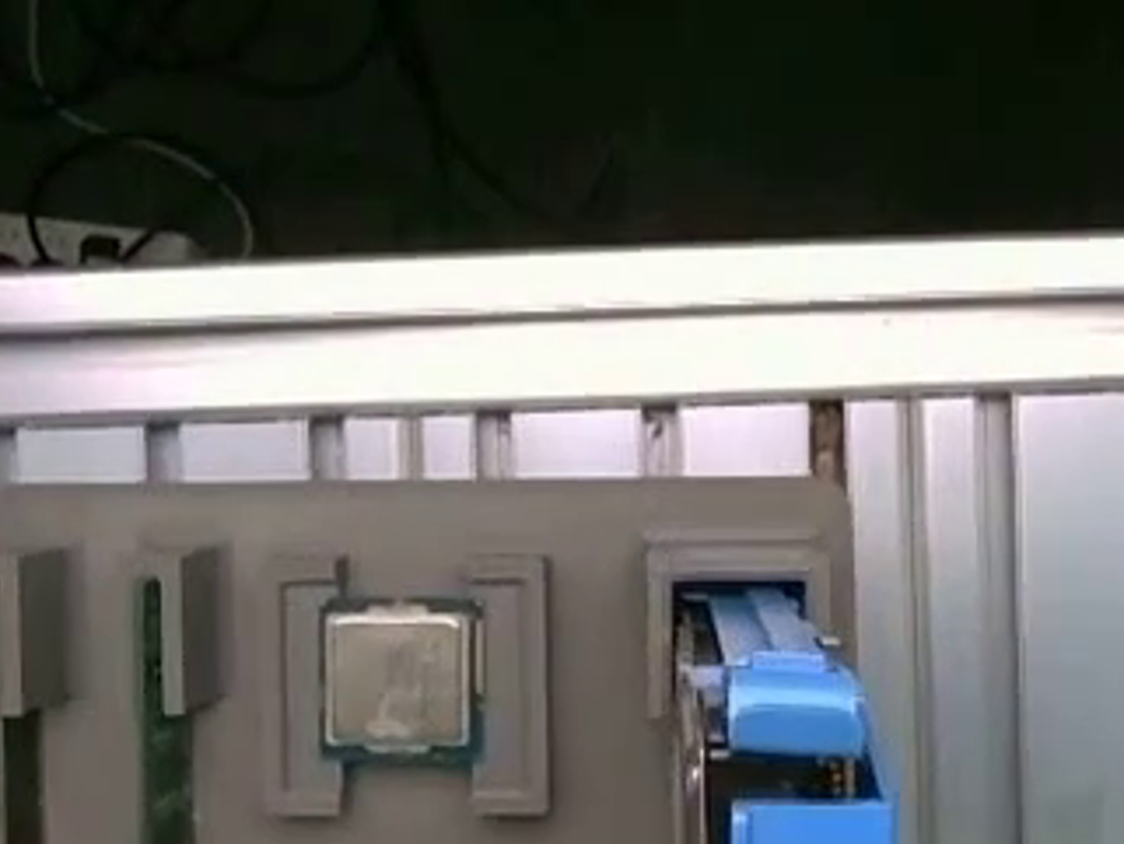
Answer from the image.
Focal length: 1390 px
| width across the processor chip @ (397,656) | 3.4 centimetres |
